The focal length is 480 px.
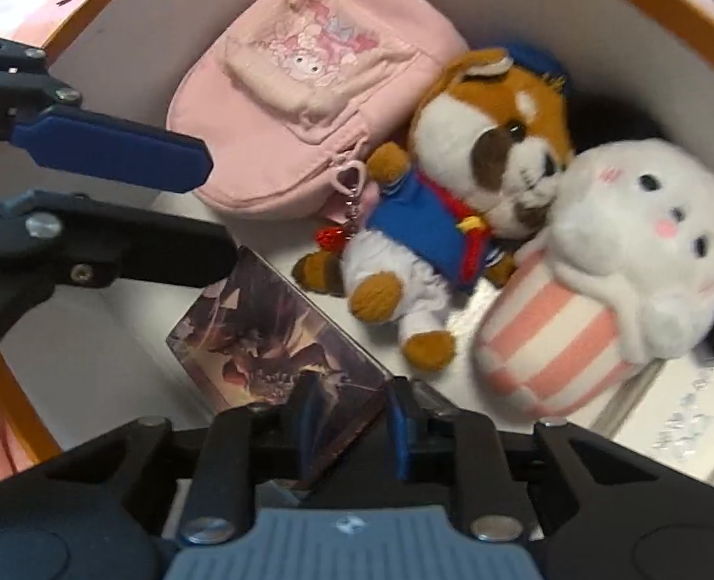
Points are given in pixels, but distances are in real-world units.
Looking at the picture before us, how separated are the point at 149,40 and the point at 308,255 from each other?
0.370 ft

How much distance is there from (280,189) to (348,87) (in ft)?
0.148

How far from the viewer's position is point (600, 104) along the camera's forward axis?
0.513 feet

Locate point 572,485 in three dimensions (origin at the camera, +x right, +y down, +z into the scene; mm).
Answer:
(33, 30, 66)

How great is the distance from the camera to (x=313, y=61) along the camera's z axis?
0.173 meters

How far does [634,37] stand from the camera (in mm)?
123

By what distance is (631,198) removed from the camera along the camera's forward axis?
0.447 feet

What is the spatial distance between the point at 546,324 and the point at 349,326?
0.286 feet

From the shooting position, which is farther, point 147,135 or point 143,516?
point 147,135

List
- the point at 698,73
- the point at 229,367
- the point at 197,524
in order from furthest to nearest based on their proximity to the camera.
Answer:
the point at 229,367
the point at 698,73
the point at 197,524

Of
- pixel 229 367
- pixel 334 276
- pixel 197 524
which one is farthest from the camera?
pixel 334 276

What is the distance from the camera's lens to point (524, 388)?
0.499 feet

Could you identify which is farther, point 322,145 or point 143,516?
point 322,145

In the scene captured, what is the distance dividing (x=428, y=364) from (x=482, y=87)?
99 mm

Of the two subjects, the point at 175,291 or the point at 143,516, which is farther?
the point at 175,291

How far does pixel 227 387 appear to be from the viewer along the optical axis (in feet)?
0.600

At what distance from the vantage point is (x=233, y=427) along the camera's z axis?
0.294 feet

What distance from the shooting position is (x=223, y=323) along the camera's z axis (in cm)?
18.9

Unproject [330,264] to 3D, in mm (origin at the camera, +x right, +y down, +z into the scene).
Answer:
(-11, -11, 205)

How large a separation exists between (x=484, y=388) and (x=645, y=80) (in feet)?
0.436

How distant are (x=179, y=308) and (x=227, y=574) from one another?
0.189 metres

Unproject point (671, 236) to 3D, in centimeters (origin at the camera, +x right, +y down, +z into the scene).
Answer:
(9.8, -1.6, 13.1)

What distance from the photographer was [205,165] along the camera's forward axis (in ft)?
0.455
